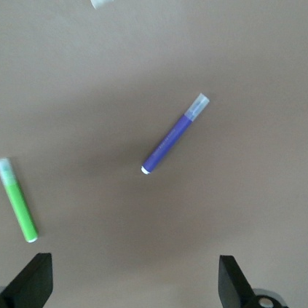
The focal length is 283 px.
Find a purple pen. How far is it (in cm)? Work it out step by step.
Location: (173, 135)
Endpoints: (143, 172), (205, 96)
Span in pixels = √((205 - 143)² + (172 - 96)²) = 98 px
Physical span ≈ 13.2 cm
Depth = focal length · physical span / span in pixels = 283 · 13.2 / 98 = 38.1 cm
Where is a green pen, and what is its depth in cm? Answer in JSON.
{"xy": [16, 200], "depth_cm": 38.7}
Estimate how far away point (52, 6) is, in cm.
31.3
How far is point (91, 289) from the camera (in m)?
0.467
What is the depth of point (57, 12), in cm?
31.6
